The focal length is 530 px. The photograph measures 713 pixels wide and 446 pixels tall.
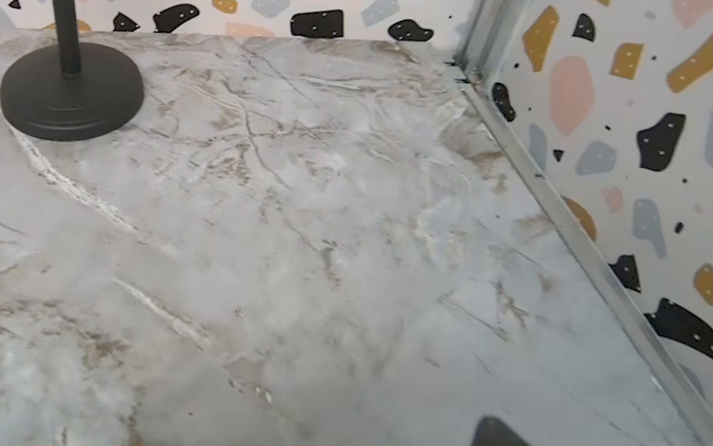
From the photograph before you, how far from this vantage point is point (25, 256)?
28.1 cm

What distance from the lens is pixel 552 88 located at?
1.692 ft

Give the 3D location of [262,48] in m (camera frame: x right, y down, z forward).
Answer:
(-0.090, -0.157, 0.490)

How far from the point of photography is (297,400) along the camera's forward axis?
0.913 feet

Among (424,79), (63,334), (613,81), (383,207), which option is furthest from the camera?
(424,79)

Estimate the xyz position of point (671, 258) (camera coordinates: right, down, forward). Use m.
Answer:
(0.199, 0.017, 0.426)

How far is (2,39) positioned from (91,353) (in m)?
0.321

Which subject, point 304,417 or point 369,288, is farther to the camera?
point 369,288

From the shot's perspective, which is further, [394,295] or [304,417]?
[394,295]

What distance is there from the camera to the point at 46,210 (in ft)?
1.000

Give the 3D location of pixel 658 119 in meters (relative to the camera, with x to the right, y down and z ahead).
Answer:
(0.200, -0.072, 0.427)

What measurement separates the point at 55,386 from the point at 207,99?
0.808 feet

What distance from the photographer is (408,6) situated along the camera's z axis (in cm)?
54.7

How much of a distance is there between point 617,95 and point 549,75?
0.076 meters

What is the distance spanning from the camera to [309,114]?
1.433 feet

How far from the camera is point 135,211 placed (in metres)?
0.325

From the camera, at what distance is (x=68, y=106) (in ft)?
1.138

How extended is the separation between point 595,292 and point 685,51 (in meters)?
0.164

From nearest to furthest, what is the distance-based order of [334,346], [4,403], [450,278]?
[4,403] < [334,346] < [450,278]

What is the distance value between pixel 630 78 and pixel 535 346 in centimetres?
21.9

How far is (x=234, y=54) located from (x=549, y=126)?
0.288 metres

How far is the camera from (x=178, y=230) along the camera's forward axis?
32.4cm

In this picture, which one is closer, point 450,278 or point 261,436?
point 261,436
